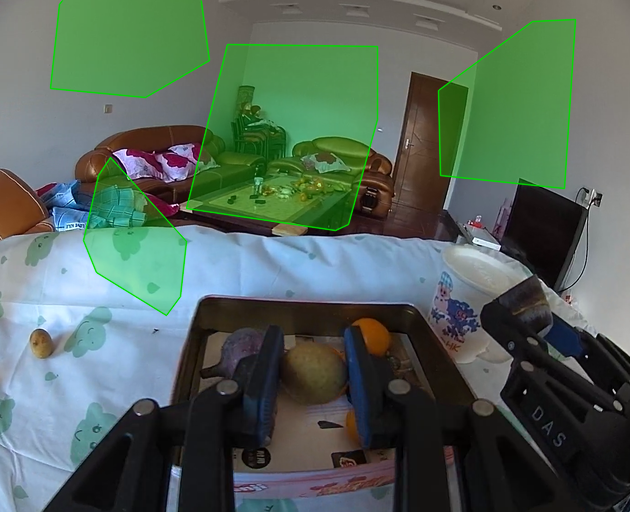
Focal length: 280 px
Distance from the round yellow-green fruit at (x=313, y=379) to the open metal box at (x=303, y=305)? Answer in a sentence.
Taking depth into account, the open metal box at (x=303, y=305) and the round yellow-green fruit at (x=313, y=379) are 14.2 cm apart.
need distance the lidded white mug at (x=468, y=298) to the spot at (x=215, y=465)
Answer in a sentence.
The lidded white mug at (x=468, y=298) and the spot at (x=215, y=465) sit about 23.7 cm from each other.
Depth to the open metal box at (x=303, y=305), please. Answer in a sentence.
Seen from the camera, the open metal box at (x=303, y=305) lies at a depth of 23.9 cm.
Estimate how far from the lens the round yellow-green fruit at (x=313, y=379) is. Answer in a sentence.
Relative to the camera, the round yellow-green fruit at (x=313, y=379) sits at a depth of 9.7 cm.
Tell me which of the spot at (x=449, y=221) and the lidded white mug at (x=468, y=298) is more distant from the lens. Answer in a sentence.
In terms of distance to the camera, between the spot at (x=449, y=221) and the lidded white mug at (x=468, y=298) the larger belongs to the spot at (x=449, y=221).
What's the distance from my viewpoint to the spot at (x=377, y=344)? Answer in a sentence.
Along the camera's viewing axis, the spot at (x=377, y=344) is 23.1 cm out.
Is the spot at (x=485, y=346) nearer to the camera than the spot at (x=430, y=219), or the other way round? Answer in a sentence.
For the spot at (x=430, y=219) versus the spot at (x=485, y=346), closer to the camera is the spot at (x=485, y=346).
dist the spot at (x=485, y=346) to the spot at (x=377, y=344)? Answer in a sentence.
Taking depth into account, the spot at (x=485, y=346) and the spot at (x=377, y=344) are 12.5 cm apart.
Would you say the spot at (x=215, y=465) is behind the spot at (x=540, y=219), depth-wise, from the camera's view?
No.
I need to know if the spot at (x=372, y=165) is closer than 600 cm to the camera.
Yes.
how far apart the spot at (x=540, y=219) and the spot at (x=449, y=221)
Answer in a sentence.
The straight-line distance between the spot at (x=540, y=219) and the spot at (x=449, y=221) is 244.1 cm.
